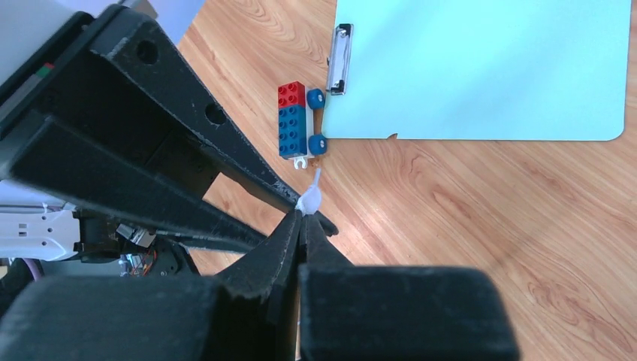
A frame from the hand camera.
> i need the depth for pixel (548, 320)
A: 18.8 centimetres
B: 29.6 centimetres
B
> Under 30 centimetres from the camera, pixel (104, 251)?
A: No
B: Yes
A
> I'd like the distance from the camera to pixel (227, 265).
A: 26.6 centimetres
B: 50.4 centimetres
B
> Is the distance from the camera to pixel (513, 99) greater than the distance to pixel (322, 61)?
A: No
B: Yes
A
